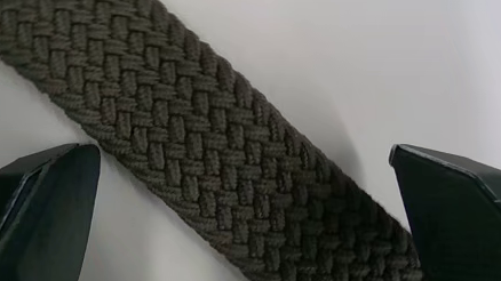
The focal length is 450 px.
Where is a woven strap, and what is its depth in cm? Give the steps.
Pixel: (49, 5)
Opposite edges: (138, 178), (231, 68)
Size in pixels = √((231 − 138)² + (178 − 68)²) = 144 px
Actual size ≈ 3.1 cm
Distance = focal length × actual size / size in pixels = 450 × 3.1 / 144 = 9.7 cm
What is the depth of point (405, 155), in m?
0.089
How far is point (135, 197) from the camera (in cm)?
9.9
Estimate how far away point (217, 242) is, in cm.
9.7
